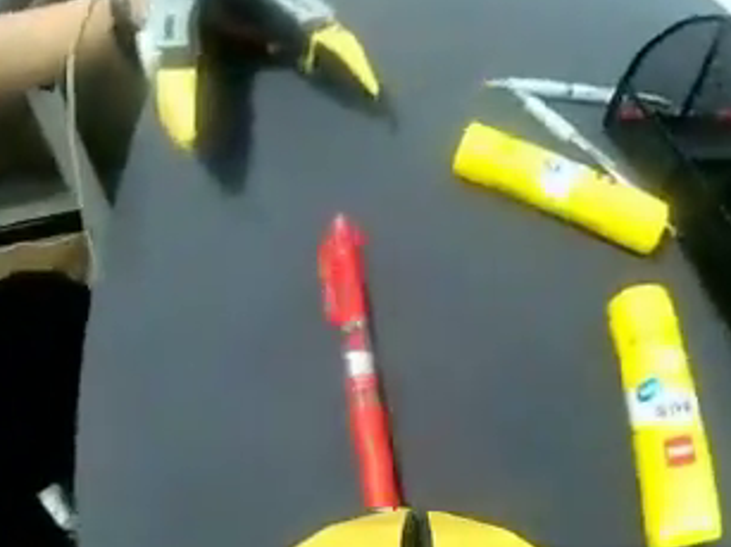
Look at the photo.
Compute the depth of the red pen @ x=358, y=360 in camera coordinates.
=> 195mm
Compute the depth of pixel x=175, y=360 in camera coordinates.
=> 203mm
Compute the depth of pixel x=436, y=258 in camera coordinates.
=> 234mm
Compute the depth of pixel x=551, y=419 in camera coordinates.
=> 186mm
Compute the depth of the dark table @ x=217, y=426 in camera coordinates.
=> 186mm
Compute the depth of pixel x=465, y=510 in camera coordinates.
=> 167mm
